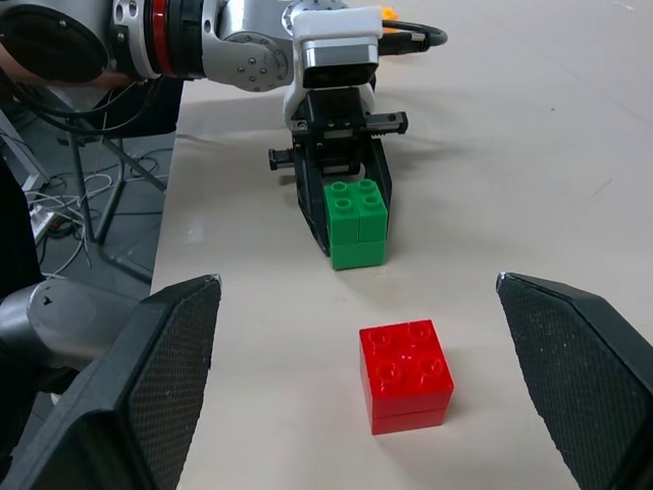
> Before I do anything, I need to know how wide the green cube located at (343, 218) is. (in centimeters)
1.6
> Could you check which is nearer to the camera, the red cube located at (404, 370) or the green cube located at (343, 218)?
red cube
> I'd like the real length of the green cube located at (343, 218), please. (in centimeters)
3.6
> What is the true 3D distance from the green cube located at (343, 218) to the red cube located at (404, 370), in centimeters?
8.4
